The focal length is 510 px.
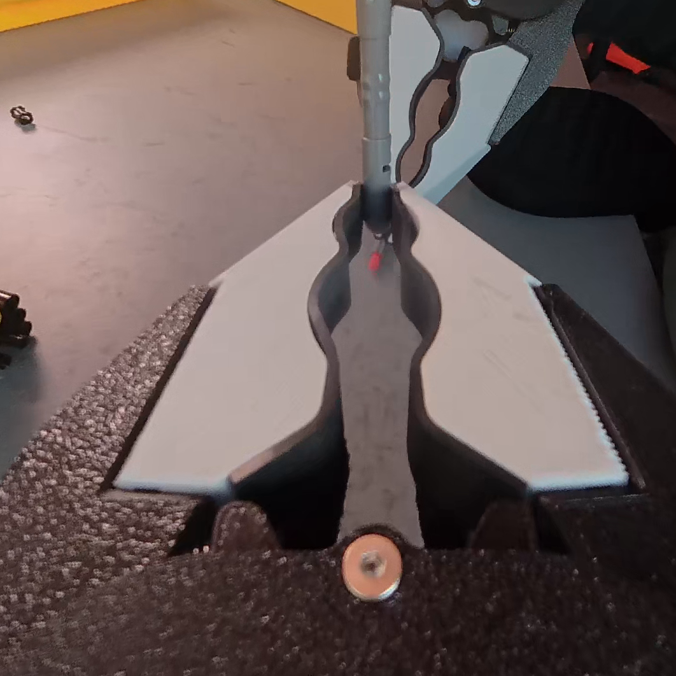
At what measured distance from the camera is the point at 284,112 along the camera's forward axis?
311 millimetres

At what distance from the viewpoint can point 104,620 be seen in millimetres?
56

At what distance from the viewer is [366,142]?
121mm

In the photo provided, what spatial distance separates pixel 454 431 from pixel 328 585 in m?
0.026

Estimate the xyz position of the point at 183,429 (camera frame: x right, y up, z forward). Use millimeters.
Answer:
(-21, -11, 76)

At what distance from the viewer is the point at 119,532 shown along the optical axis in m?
0.066

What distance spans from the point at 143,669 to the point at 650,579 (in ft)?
0.166

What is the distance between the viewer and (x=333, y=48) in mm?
367

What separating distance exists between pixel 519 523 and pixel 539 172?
0.892 ft

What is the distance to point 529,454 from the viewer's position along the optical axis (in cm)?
6.9

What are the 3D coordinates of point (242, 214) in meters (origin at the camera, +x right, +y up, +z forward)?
(-0.047, 0.065, 0.258)

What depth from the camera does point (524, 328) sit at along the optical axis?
0.086 meters

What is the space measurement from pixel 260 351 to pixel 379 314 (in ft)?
0.510

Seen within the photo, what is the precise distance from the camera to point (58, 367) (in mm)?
203

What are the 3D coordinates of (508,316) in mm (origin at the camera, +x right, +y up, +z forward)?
(30, 4, 88)

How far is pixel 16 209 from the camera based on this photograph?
239 mm
